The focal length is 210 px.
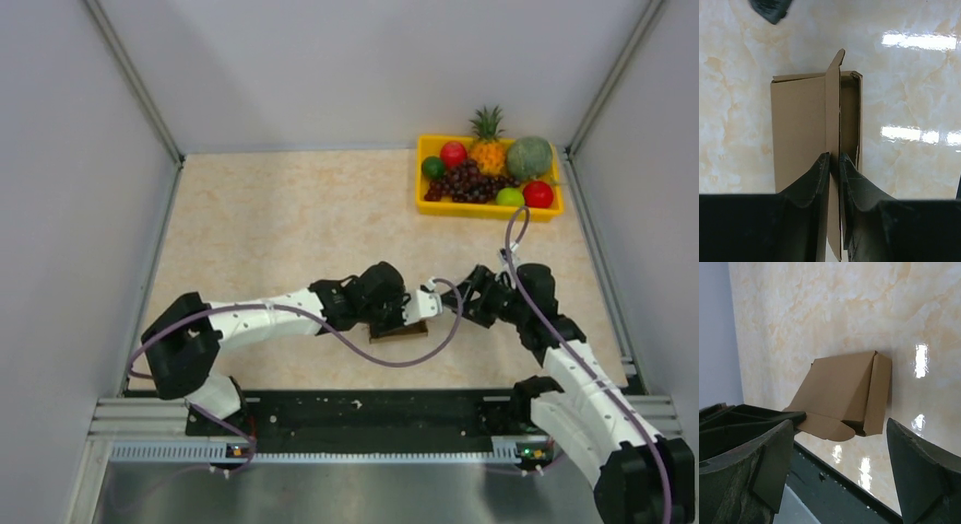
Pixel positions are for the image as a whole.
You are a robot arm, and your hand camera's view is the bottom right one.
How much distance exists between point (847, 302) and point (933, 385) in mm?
155

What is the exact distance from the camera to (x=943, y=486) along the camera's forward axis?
0.064 m

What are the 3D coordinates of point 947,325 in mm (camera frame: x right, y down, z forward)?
(102, -58, 178)

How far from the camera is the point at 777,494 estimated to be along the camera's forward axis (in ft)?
0.370

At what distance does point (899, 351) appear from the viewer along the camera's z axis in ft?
0.728

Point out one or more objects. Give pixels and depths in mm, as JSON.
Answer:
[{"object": "paper box", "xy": [846, 390], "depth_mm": 223}]

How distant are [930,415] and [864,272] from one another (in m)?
0.178

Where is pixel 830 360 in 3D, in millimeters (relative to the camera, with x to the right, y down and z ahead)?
(1, -42, 286)

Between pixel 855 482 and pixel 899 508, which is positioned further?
pixel 855 482

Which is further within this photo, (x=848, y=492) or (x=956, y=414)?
(x=848, y=492)

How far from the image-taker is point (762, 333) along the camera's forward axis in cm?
53.8

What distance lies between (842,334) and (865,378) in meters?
0.102

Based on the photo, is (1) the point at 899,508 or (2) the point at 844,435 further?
(1) the point at 899,508

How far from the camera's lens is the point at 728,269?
2.338 ft

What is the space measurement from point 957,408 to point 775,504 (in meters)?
0.162

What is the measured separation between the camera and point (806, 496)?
452 millimetres

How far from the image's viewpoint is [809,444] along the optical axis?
1.380 ft

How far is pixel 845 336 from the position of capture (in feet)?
0.950
